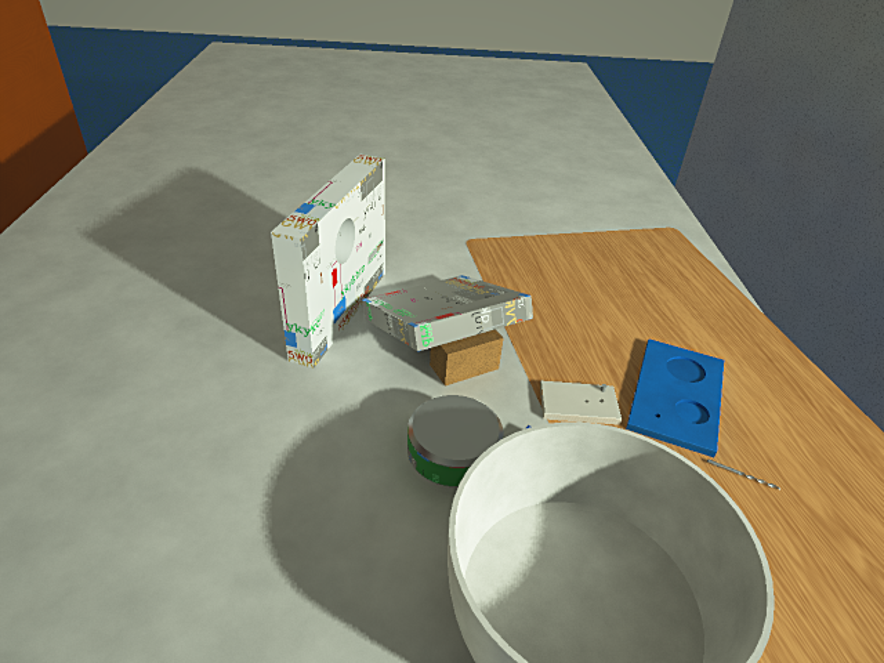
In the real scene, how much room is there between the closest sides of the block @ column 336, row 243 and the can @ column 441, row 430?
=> 136 mm
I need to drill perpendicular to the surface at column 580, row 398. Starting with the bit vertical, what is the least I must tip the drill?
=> 1°
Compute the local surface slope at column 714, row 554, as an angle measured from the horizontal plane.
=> 82°
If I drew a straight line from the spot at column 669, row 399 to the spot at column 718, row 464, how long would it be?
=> 81 mm
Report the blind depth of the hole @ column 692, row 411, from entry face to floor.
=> 5 mm
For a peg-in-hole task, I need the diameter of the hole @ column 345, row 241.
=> 49 mm
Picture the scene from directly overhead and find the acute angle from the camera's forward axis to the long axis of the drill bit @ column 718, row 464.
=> 65°
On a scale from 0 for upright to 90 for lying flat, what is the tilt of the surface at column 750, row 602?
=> 3°
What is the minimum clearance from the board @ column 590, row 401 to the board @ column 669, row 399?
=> 6 mm
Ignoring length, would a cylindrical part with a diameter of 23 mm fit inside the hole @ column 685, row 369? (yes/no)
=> yes
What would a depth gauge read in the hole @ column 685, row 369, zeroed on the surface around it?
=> 3 mm
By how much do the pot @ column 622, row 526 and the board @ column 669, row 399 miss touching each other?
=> 97 mm
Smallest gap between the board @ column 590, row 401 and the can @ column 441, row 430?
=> 58 mm
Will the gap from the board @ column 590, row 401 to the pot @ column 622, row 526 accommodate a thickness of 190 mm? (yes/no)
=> no
